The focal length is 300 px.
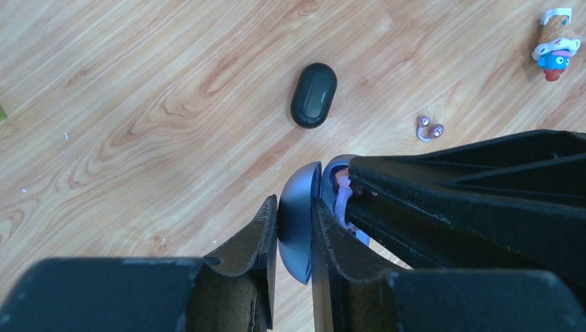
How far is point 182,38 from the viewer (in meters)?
0.291

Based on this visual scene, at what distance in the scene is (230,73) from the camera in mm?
303

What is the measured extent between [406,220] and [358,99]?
24.0 cm

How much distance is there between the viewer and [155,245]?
1.009 feet

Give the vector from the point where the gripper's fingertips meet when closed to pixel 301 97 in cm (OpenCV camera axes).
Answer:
(0.5, -8.8, 14.7)

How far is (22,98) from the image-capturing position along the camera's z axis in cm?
27.3

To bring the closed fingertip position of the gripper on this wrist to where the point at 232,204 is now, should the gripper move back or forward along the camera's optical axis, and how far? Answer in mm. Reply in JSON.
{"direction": "forward", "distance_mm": 168}

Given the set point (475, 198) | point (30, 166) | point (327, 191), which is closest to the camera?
point (475, 198)

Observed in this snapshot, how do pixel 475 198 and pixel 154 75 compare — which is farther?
pixel 154 75

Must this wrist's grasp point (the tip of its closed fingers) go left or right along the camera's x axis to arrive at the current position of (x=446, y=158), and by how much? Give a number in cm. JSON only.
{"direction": "right", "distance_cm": 6.1}

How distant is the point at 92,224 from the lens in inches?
11.60

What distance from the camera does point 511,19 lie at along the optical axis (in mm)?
352

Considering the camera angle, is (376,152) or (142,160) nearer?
(142,160)

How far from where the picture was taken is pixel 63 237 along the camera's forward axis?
0.291 metres

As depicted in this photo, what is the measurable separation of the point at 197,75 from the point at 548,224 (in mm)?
298

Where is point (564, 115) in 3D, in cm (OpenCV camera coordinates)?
(34.1, -6.9, 37.9)

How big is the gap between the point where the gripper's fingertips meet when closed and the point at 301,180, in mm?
22

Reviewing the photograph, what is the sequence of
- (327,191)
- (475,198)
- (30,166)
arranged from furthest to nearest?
(30,166)
(327,191)
(475,198)

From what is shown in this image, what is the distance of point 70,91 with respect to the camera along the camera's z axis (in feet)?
0.915

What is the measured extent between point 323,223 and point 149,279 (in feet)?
0.256

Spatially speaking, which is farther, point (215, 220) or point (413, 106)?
point (413, 106)

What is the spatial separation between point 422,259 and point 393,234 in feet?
0.043

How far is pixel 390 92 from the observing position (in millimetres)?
335

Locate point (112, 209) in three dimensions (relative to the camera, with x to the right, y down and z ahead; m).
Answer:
(-0.186, 0.041, 0.296)

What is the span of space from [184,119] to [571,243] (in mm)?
299

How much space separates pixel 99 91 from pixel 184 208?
0.455ft

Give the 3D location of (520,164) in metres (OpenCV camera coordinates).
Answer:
(0.085, -0.002, 0.113)
